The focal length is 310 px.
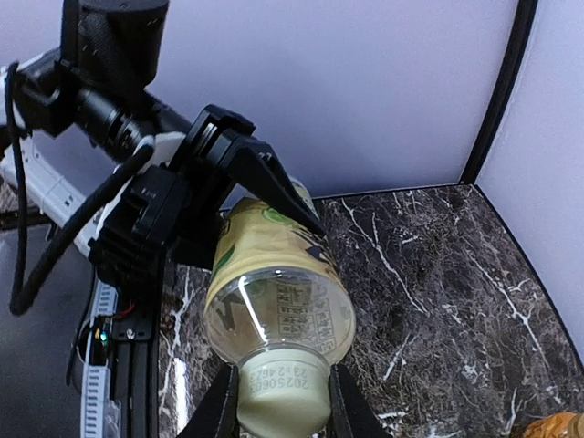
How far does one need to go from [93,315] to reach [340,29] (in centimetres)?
62.0

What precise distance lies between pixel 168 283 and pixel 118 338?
0.424 feet

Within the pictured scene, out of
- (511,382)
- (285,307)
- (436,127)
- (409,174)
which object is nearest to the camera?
(285,307)

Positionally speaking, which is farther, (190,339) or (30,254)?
(30,254)

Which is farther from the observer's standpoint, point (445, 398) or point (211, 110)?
point (445, 398)

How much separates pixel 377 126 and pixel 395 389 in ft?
1.526

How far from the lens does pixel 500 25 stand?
42.8 centimetres

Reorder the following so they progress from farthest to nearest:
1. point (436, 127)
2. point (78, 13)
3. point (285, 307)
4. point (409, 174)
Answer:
point (409, 174) > point (436, 127) > point (78, 13) > point (285, 307)

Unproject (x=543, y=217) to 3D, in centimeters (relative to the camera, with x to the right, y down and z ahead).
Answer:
(52.9, -0.4, 48.4)

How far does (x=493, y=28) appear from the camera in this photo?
17.05 inches

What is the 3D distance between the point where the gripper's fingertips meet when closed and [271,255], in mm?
48

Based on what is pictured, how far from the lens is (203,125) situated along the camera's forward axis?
0.545 feet

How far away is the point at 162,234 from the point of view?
4.12 inches

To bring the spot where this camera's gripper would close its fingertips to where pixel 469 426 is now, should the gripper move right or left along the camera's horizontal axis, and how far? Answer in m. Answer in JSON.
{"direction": "right", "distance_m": 0.264}

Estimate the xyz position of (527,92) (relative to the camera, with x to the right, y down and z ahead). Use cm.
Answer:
(50.2, -26.1, 46.9)

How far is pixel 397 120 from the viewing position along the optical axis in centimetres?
57.1

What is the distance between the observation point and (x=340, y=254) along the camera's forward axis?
53.8cm

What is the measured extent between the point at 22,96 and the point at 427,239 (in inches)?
24.60

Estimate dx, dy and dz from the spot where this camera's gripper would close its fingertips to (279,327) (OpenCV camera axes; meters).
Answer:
(-0.002, -0.015, 0.009)

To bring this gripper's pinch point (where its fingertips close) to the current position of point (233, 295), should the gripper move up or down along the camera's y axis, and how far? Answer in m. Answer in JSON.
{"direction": "up", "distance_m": 0.024}

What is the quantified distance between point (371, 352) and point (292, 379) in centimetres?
38.7

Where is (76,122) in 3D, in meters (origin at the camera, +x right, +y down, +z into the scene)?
(-0.155, -0.072, 0.191)

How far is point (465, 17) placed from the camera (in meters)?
0.419

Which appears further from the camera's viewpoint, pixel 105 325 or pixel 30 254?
pixel 30 254

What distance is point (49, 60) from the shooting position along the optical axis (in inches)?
6.68

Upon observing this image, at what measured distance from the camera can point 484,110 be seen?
576 millimetres

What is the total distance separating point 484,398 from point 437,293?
196 millimetres
